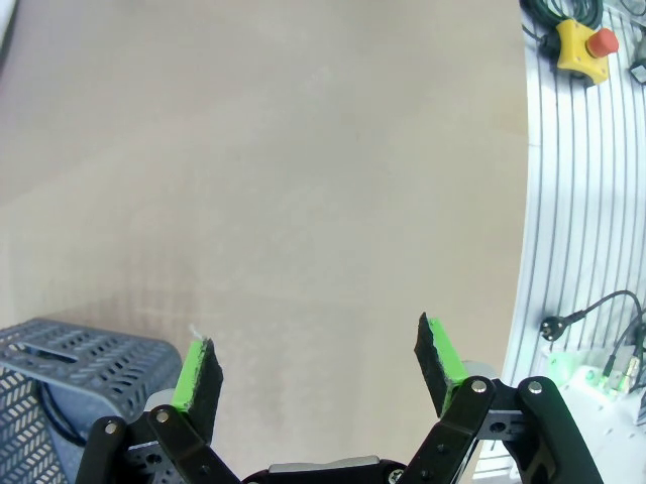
The range from the camera to the spot at column 551, row 441 is 6.7 cm.
The range from the camera to the spot at column 249, row 114 is 28.9 cm.
The range from the camera to the spot at column 454, row 303 is 30.6 cm.
